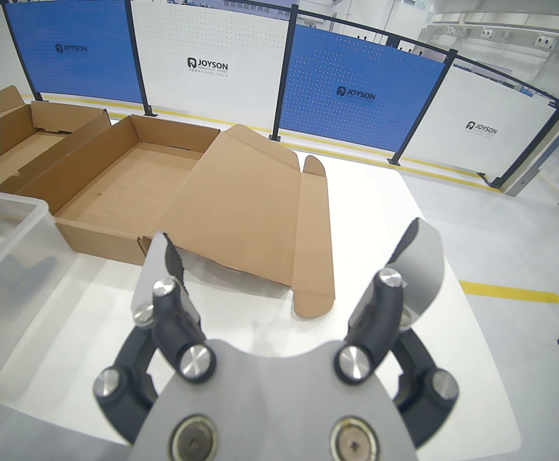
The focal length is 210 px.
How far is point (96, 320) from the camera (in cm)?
23.5
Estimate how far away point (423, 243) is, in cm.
8.6
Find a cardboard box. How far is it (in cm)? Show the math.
Pixel: (233, 199)
Opposite edges: (61, 159), (330, 238)
Span in pixels = sqrt((330 - 61)**2 + (238 - 159)**2) = 280 px
Physical span ~ 48.6 cm
Depth = focal length * physical span / span in pixels = 210 * 48.6 / 280 = 36.5 cm
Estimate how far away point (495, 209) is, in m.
2.17
